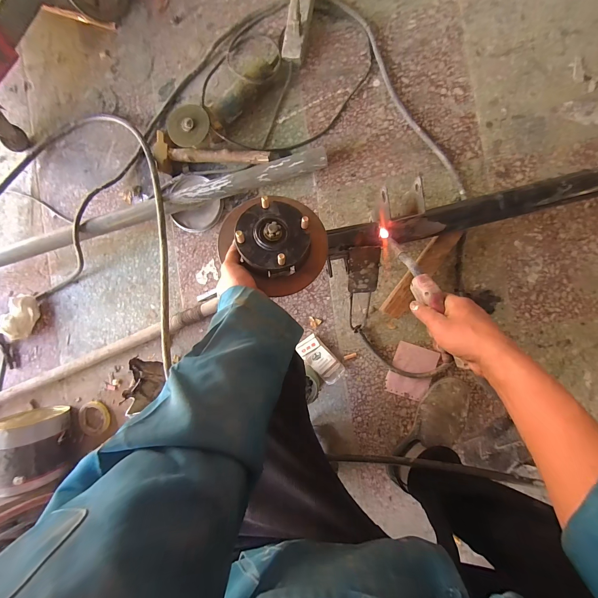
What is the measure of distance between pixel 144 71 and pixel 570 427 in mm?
1165

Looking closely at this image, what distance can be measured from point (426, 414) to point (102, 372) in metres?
0.871

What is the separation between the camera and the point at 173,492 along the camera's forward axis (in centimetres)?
18.1

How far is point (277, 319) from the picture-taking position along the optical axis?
1.353 feet

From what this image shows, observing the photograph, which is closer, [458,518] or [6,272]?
[458,518]

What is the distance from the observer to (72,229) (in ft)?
2.298

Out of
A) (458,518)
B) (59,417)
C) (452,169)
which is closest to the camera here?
(458,518)

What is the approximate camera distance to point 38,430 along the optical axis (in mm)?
688

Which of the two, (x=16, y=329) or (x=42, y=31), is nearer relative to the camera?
(x=16, y=329)

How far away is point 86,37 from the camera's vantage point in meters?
0.794

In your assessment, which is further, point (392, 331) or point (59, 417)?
point (59, 417)

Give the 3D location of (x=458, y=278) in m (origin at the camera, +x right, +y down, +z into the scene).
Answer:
(0.374, -0.049, 0.627)

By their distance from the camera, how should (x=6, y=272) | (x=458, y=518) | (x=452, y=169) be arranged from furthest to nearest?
(x=6, y=272) > (x=452, y=169) > (x=458, y=518)

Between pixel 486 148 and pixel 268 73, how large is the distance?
559 millimetres

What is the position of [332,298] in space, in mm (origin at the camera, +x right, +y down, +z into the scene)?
(84, -1, 677)

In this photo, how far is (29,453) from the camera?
67.0cm

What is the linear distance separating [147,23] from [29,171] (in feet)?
1.830

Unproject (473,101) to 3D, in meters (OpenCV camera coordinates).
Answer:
(0.423, -0.477, 0.646)

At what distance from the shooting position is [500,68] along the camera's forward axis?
0.631 m

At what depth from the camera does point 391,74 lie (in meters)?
0.669

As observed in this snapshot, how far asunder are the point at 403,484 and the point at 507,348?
0.425m

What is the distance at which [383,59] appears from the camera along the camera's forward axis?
0.669 metres

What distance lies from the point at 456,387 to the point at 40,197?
4.143 feet
